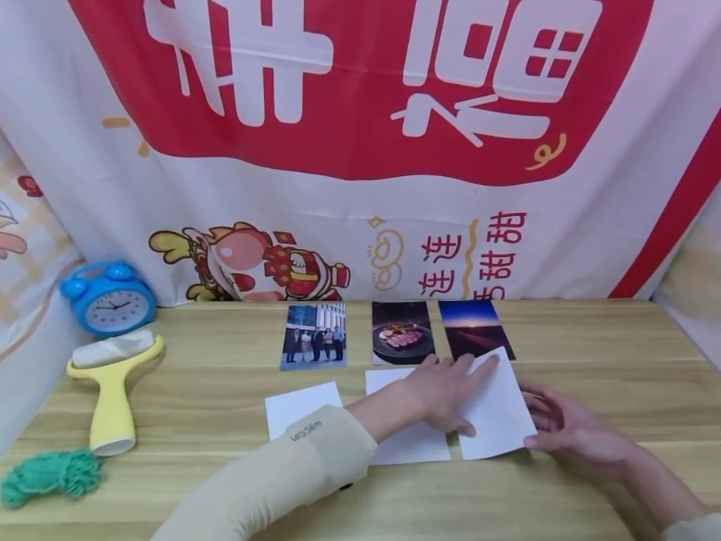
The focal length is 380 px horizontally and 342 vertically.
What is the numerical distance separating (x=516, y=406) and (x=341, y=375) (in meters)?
0.256

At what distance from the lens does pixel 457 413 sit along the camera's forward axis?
0.483 m

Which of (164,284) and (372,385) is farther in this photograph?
(164,284)

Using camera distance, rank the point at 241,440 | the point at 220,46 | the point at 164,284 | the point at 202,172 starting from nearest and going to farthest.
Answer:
the point at 220,46 < the point at 241,440 < the point at 202,172 < the point at 164,284

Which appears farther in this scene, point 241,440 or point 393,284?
point 393,284

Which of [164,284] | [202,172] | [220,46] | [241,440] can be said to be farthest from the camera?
[164,284]

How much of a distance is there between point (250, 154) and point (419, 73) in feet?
0.813

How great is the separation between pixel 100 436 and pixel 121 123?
17.44 inches

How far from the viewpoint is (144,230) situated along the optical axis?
0.633 m

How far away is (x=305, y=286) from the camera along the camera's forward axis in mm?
732

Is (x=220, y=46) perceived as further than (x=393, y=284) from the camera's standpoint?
No

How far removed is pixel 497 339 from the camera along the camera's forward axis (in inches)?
25.13

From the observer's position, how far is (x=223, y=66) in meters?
0.450

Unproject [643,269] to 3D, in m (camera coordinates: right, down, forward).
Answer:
(0.515, -0.002, 0.666)

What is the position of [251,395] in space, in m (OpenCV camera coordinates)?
(-0.160, 0.204, 0.576)

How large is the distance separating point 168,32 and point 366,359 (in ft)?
1.752

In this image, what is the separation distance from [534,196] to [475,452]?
1.388 ft

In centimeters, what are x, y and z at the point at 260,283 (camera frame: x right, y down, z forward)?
(-17.9, 2.6, 71.0)

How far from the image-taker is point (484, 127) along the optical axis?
0.515 m

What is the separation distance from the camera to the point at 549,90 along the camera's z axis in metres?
0.480

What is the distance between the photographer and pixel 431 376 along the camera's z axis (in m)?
0.480

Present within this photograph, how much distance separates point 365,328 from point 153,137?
1.439 feet

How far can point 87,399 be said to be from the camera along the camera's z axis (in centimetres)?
57.3
